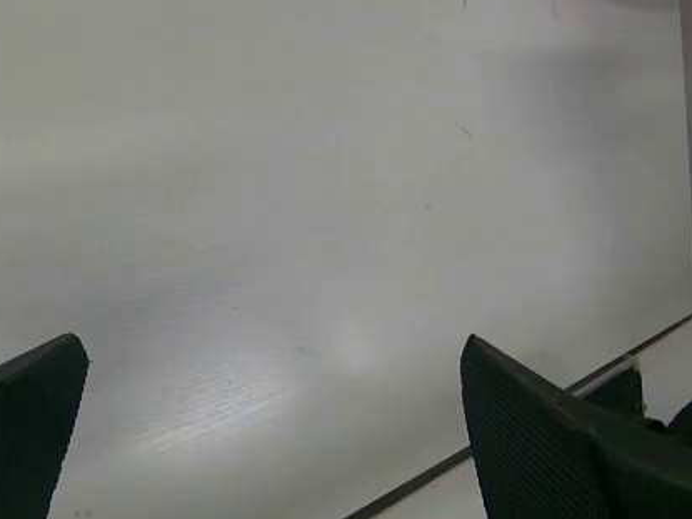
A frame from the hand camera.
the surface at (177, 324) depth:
0.364 m
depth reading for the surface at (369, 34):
0.449 m
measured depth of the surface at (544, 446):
0.101 m
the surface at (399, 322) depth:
0.477 m
